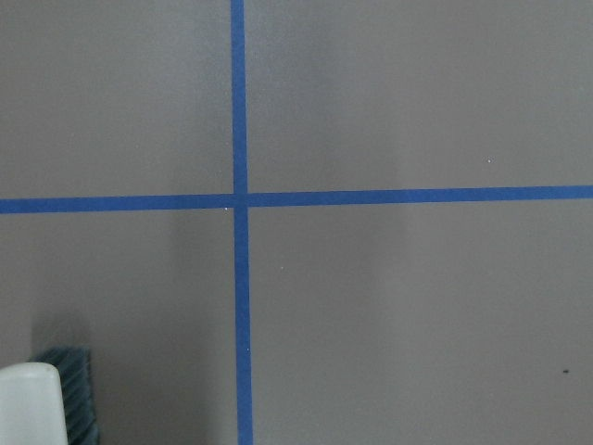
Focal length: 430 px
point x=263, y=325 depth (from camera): 29.3 cm
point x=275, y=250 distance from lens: 29.9 cm
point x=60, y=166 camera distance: 29.4 cm
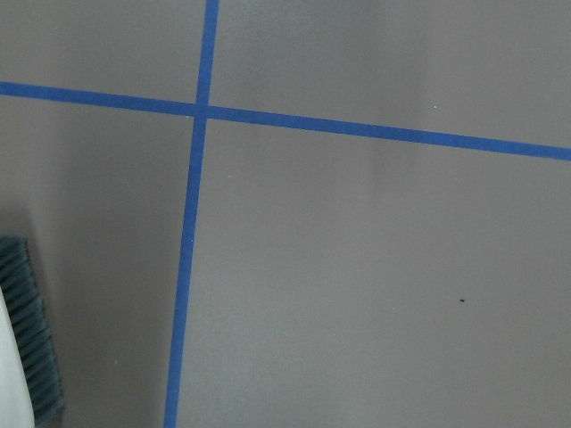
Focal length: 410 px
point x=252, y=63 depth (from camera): 32.2 cm
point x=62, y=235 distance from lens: 32.1 cm
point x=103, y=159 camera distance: 32.0 cm
